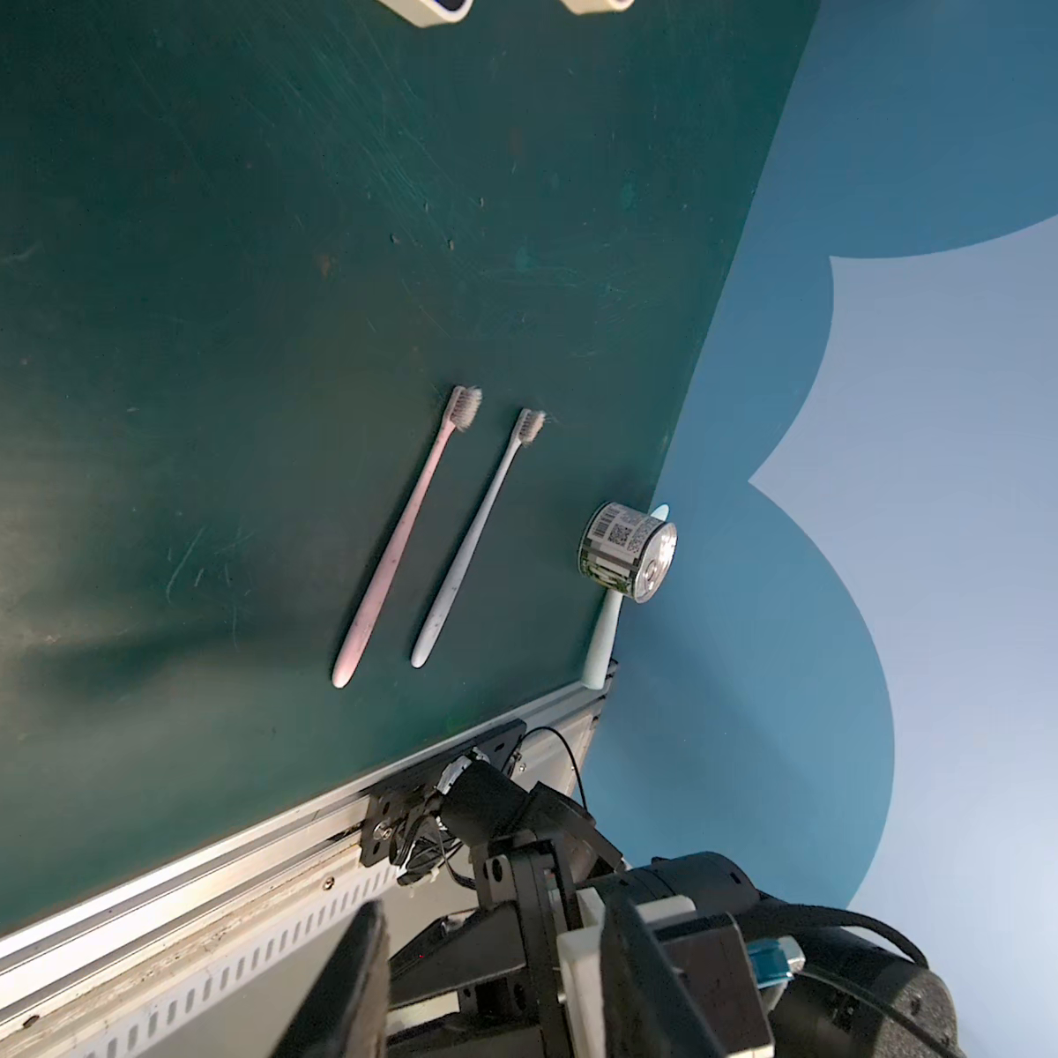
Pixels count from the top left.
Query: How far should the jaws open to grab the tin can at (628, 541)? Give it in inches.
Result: About 3.3 in
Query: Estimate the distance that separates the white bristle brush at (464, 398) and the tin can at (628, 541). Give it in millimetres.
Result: About 239 mm
